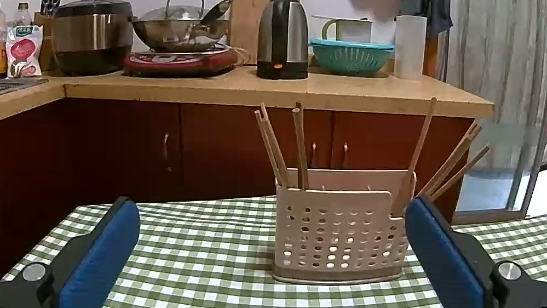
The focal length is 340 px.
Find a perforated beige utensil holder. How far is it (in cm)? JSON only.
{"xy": [339, 233], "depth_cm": 38.7}
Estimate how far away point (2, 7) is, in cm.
102.1
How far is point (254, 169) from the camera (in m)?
0.809
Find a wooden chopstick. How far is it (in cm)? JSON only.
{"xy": [439, 178], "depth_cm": 36.8}
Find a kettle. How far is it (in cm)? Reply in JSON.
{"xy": [281, 57], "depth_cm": 89.5}
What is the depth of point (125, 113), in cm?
80.7
